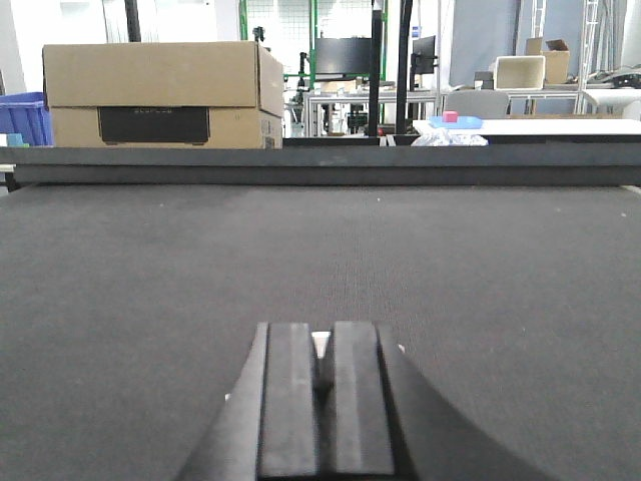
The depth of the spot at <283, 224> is 30.7 inches.
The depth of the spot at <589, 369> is 15.7 inches.
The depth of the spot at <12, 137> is 61.5 inches.
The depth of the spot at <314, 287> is 22.1 inches.
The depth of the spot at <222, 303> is 20.8 inches.
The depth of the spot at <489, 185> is 38.3 inches.
